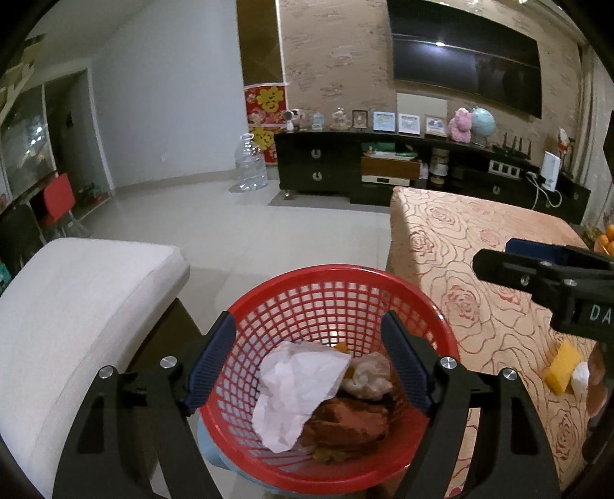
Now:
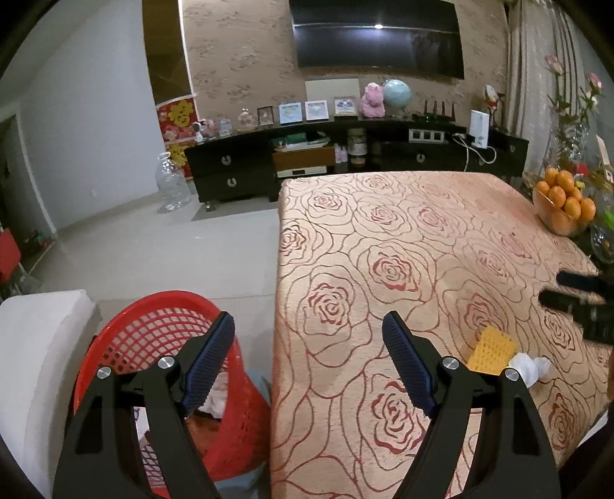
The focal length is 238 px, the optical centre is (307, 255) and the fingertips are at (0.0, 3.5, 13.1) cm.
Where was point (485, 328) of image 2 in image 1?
[561, 341]
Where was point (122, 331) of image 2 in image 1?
[272, 297]
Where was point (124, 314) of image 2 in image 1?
[280, 281]
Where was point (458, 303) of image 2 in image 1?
[544, 319]
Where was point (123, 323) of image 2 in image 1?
[276, 289]
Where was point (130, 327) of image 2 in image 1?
[282, 296]
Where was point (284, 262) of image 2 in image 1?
[420, 261]
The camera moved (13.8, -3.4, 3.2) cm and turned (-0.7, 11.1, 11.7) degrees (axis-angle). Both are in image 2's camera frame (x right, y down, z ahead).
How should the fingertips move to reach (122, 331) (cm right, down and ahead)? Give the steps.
Same point in image 1: (272, 297)
Lens distortion: too large to triangulate
Depth: about 19.9 cm
Right of the camera: about -21.0 cm
Down from the camera: about 8.7 cm
From the fingertips = (right, down, depth) - fingertips = (-21.0, 8.7, 19.9) - (0.0, 3.5, 13.1) = (-21.0, 5.2, 6.8) cm
Would the fingertips close on that exact spot? no
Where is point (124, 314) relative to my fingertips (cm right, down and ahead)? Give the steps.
Same point in image 1: (280, 281)
Lens distortion: too large to triangulate
Depth: about 20.1 cm
Right of the camera: about -20.3 cm
Down from the camera: about 6.6 cm
From the fingertips = (right, down, depth) - fingertips = (-20.3, 6.6, 20.1) - (0.0, 3.5, 13.1) = (-20.3, 3.1, 7.0) cm
Would the fingertips close on that exact spot? no
